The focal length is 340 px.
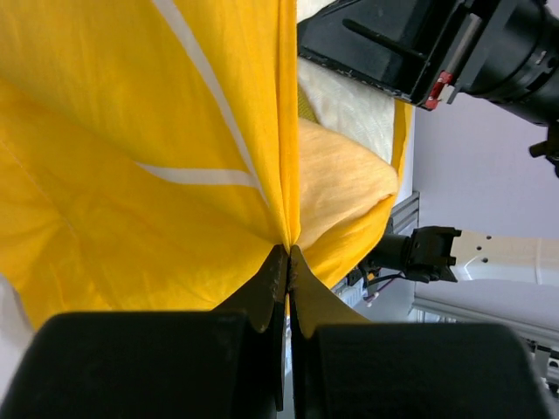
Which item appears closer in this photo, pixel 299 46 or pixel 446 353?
pixel 446 353

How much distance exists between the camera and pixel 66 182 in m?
0.186

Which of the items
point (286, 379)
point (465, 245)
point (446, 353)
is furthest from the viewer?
point (465, 245)

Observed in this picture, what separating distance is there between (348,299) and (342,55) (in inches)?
17.91

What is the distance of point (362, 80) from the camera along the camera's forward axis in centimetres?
18.9

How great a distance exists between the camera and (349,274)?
544 millimetres

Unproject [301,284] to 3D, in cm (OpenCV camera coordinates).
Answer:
(0.5, 2.2, 10.0)

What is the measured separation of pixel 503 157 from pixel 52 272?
816mm

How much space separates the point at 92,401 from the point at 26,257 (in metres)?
0.196

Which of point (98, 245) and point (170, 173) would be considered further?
point (98, 245)

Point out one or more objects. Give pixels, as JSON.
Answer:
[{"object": "thin yellow pillowcase", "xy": [157, 175]}]

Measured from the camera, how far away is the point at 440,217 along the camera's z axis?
84.0 centimetres

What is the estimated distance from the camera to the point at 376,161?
18.4 centimetres

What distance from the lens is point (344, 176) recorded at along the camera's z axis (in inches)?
6.85

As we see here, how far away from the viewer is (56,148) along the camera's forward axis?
178 millimetres

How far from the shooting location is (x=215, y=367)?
0.032 m

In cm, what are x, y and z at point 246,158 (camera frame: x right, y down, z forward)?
(-1.5, -2.0, 13.3)

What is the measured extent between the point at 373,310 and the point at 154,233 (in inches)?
22.51
